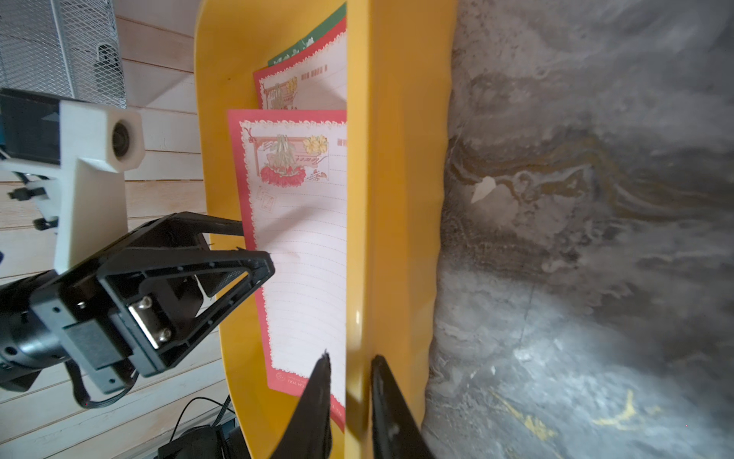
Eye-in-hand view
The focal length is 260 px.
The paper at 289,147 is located 4.6 inches from the end effector's fingertips.
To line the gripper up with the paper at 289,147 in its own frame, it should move 1.6 inches to the left and 2.3 inches up.
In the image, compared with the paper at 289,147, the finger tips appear lower.
